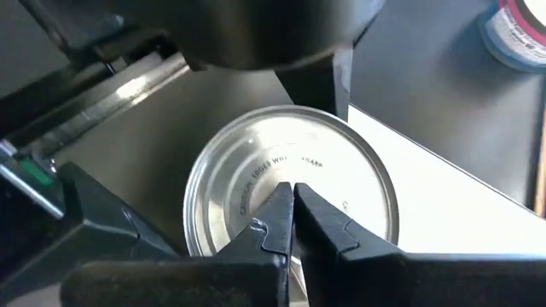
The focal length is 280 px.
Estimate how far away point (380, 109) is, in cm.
20.2
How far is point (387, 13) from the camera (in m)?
0.229
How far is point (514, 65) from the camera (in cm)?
23.2
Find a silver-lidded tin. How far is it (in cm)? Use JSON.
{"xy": [287, 143], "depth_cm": 11.8}
